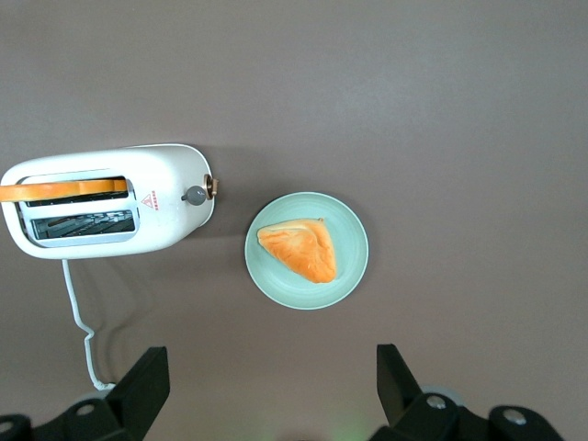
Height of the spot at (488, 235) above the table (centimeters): 0.0
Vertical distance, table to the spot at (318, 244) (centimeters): 3.6
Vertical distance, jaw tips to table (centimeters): 43.1
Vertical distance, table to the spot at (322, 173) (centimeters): 0.0
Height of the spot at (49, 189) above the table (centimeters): 22.5
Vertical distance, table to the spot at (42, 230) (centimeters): 14.4
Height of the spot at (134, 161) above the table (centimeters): 16.0
